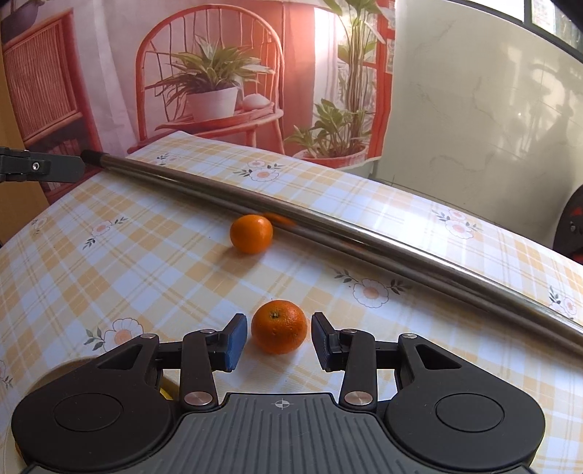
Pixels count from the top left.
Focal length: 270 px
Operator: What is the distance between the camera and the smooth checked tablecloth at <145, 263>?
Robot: About 250 mm from the camera.
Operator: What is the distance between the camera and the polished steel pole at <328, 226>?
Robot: About 243 mm from the camera.
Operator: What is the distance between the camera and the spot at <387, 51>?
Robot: About 741 mm from the camera.
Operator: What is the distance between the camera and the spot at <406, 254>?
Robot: About 211 mm from the camera.
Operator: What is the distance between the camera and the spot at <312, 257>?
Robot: About 249 mm from the camera.
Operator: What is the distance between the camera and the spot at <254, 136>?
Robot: About 749 mm from the camera.
